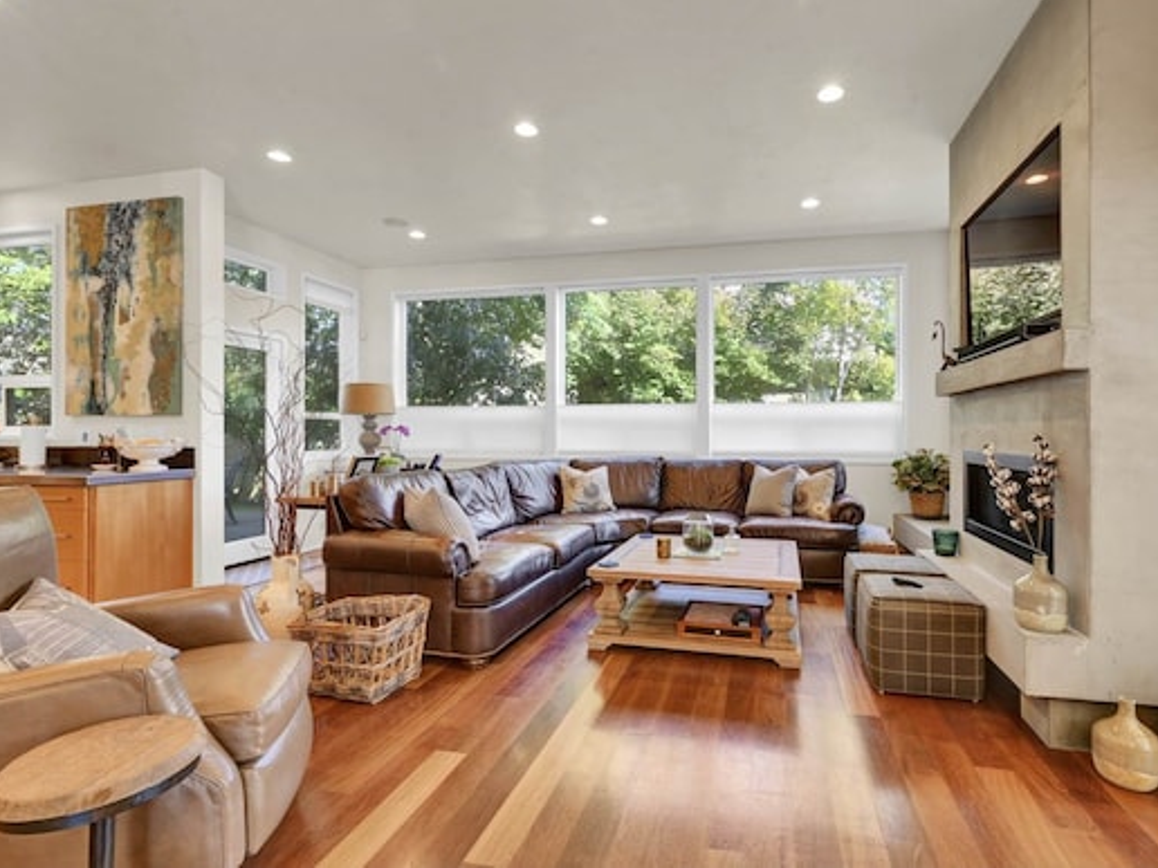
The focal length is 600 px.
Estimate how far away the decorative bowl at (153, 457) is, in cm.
365.0
